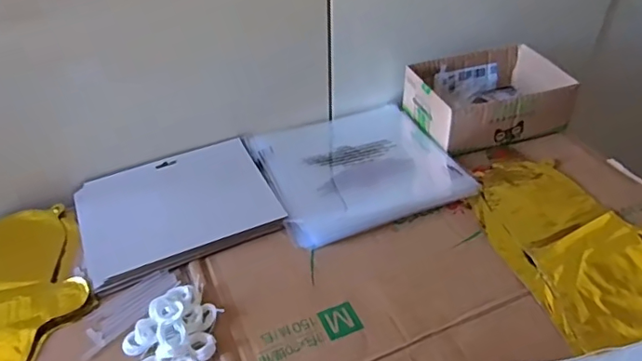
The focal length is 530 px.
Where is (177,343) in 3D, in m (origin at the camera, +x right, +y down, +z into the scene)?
(-0.124, 0.141, 0.455)

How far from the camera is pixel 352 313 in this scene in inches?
19.53

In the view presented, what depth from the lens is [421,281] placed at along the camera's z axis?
52.2 cm

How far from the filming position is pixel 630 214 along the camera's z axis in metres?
0.603

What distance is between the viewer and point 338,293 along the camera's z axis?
514 mm

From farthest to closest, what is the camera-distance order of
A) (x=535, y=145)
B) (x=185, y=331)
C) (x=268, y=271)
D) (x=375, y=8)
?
(x=375, y=8), (x=535, y=145), (x=268, y=271), (x=185, y=331)

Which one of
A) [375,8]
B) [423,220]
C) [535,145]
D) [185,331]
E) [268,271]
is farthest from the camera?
[375,8]

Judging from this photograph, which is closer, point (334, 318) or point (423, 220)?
point (334, 318)

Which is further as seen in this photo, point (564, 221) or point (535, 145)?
point (535, 145)

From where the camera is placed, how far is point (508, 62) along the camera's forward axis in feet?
2.522

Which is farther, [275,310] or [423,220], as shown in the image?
[423,220]

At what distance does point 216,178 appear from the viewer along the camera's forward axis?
636 millimetres

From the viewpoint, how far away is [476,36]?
872mm

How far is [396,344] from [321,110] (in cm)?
36.3

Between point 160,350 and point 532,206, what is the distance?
0.426 m

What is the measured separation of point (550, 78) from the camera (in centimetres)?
72.3

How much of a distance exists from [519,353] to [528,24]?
0.584 meters

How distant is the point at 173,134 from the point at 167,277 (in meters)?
0.240

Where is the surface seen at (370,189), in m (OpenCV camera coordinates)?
(0.059, 0.010, 0.622)

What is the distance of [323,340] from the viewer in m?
0.476

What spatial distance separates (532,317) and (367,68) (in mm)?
495

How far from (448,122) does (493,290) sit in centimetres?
22.1

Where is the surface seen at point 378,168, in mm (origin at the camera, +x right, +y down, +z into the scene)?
(70, -14, 649)
